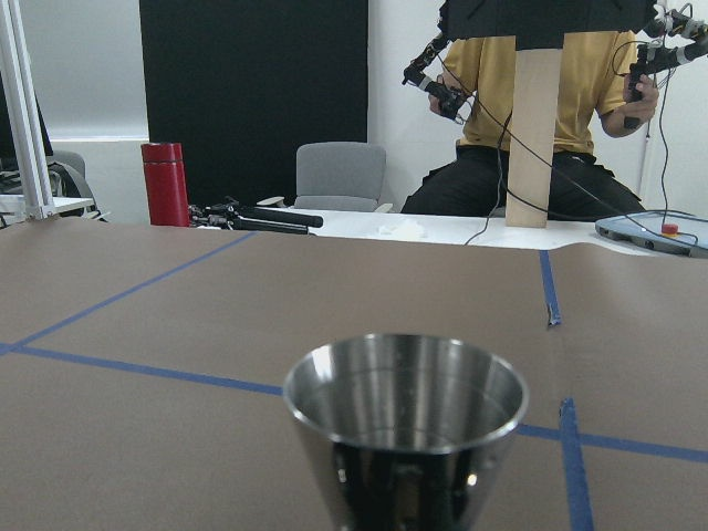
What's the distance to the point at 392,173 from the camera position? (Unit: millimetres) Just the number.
2570
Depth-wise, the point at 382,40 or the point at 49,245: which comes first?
point at 49,245
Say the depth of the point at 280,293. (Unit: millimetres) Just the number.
511
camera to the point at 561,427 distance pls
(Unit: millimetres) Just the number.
292
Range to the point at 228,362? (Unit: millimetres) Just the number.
372
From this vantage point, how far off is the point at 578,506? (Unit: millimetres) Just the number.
234
